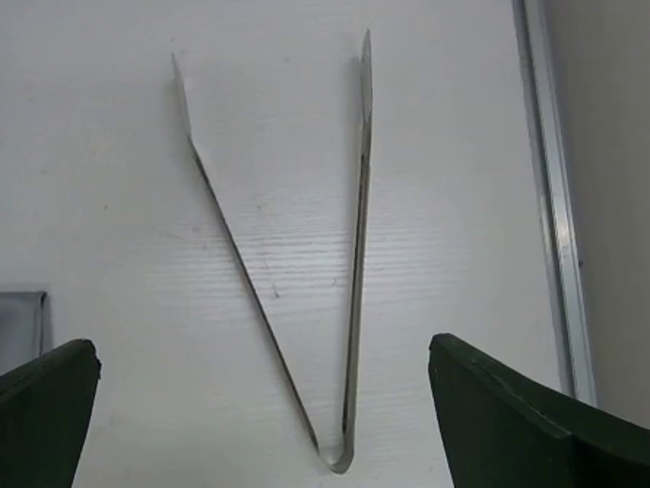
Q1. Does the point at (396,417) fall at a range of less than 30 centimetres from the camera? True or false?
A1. False.

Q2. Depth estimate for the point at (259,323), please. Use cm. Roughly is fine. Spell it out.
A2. Thirty-six centimetres.

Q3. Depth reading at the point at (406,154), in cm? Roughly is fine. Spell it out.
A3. Thirty-nine centimetres.

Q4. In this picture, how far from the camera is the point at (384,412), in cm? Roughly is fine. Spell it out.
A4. Thirty-five centimetres.

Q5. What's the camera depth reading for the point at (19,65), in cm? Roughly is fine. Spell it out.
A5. Thirty-seven centimetres.

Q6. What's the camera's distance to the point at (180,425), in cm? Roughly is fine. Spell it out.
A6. Thirty-four centimetres.

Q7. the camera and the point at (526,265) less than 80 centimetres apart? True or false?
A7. True.

